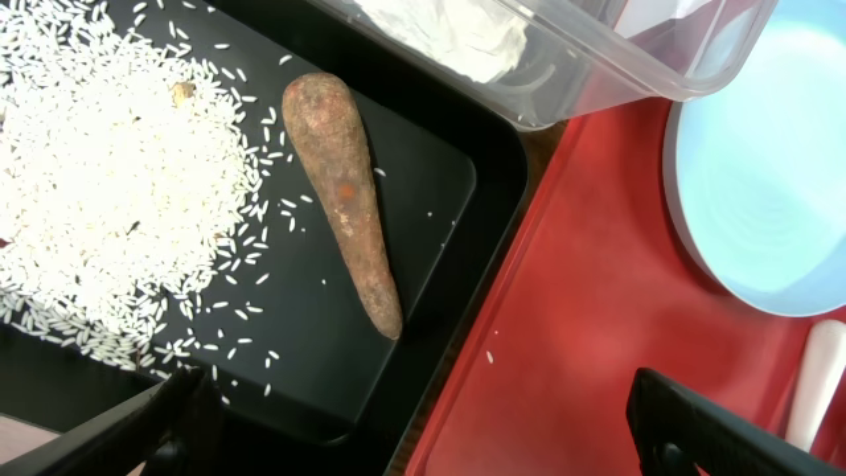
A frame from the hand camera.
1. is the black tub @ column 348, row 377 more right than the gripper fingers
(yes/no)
no
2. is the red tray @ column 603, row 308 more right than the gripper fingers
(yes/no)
yes
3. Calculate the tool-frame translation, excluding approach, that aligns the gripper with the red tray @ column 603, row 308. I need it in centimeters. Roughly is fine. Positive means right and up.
(10, -7)
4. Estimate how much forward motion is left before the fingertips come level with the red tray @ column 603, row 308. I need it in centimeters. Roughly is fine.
13
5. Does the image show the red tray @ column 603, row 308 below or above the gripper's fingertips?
above
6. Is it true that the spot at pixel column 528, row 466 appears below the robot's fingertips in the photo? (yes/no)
yes
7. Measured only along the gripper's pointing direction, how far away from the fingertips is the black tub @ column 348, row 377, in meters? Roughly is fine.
0.09
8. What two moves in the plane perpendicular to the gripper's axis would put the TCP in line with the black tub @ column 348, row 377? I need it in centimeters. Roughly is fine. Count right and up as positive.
(-4, -8)
